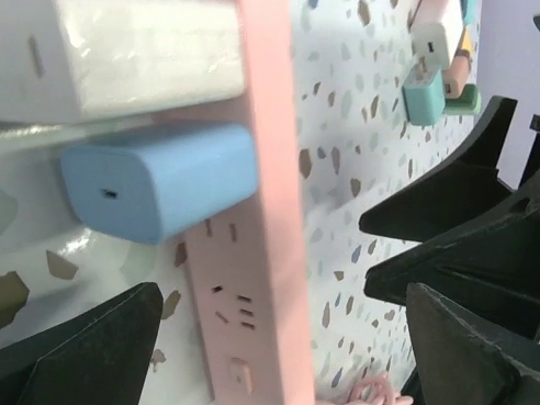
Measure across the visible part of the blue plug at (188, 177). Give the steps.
Physical span ≈ 6.0 cm
Opposite edges: (70, 204), (256, 163)
Span in the image = √((256 - 70)² + (204 - 163)²) = 190 px
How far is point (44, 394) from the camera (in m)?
0.080
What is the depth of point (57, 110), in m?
0.095
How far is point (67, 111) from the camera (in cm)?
9.3
